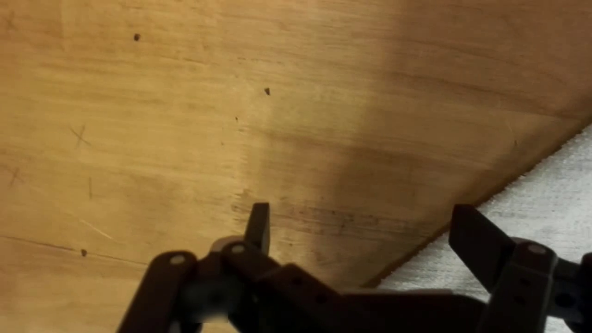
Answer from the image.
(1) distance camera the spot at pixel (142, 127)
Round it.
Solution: It's about 9 in away.
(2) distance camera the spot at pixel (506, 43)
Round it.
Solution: It's about 8 in away.
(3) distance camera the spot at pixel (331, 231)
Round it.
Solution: It's about 9 in away.
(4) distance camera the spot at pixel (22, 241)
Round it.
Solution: It's about 11 in away.
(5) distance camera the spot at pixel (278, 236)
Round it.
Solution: It's about 9 in away.
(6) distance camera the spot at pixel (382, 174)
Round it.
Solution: It's about 9 in away.
